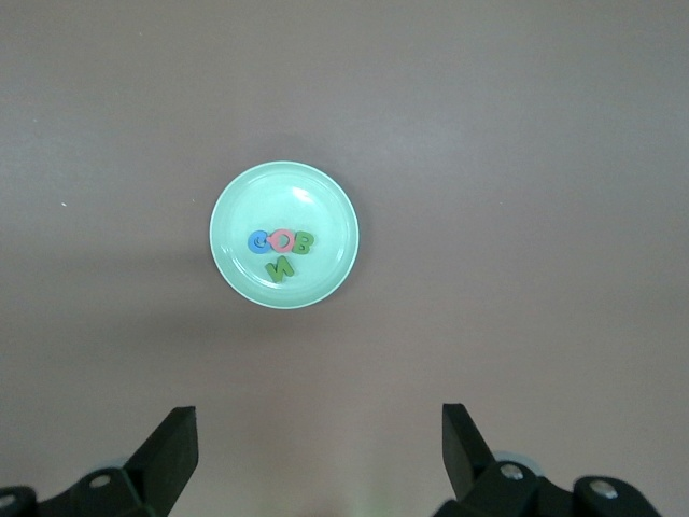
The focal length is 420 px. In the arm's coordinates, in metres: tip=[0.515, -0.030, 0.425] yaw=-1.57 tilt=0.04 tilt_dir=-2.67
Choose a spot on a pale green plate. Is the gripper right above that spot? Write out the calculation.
Pale green plate: pixel (291, 196)
Spot straight below the gripper: (330, 256)
Gap right in the image ≈ -0.052 m
Gap up in the image ≈ 0.083 m
Image right, in the arm's axes = (cos(yaw), sin(yaw)) = (cos(-1.57), sin(-1.57)) = (0.001, -1.000)
Image up, in the arm's axes = (-sin(yaw), cos(yaw)) = (1.000, 0.001)
Move = gap right · image right + gap up · image up = -0.052 · (0.001, -1.000) + 0.083 · (1.000, 0.001) = (0.083, 0.052) m
Target = tip + move = (0.515, -0.030) + (0.083, 0.052) = (0.598, 0.022) m
Distance to move = √(0.083² + 0.052²) = 0.098 m
Lined up (within 0.02 m)? 0.098 ≥ 0.02, so no
